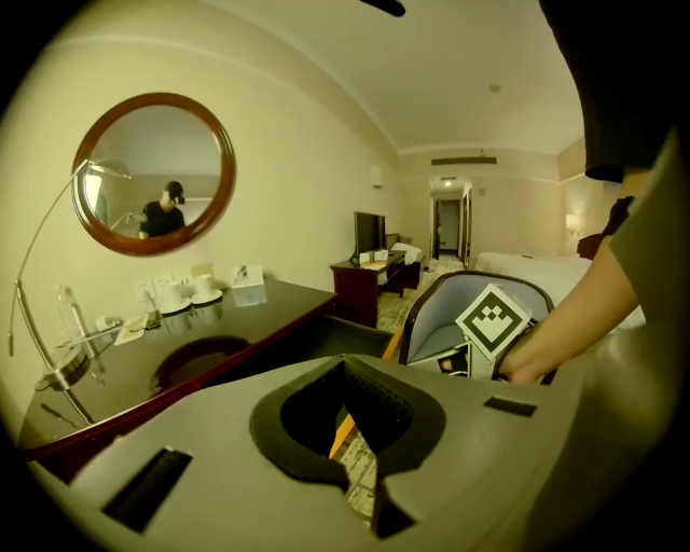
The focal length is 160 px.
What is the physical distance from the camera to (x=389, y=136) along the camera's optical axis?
2495 mm

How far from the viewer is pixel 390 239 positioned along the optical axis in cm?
275.3

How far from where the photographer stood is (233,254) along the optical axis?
793 millimetres

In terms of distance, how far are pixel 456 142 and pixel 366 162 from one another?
247.1 cm

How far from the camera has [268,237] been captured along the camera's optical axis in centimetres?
96.5

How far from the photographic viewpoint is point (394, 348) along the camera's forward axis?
15.15 inches

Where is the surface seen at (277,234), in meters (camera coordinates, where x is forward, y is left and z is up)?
(1.014, 0.414, 0.259)

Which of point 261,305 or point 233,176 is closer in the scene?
point 261,305

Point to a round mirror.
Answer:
(152,174)

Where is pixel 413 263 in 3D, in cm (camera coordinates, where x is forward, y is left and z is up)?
(245.8, -114.7, 16.4)

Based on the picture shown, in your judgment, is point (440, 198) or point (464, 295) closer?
point (464, 295)

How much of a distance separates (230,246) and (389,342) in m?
0.874

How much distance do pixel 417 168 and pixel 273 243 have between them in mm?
3573

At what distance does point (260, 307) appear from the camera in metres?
0.556

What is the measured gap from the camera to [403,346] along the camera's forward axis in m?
0.749

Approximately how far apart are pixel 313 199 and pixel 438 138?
3210mm

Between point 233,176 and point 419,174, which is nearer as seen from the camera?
point 233,176

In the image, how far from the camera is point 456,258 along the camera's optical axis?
4455 millimetres
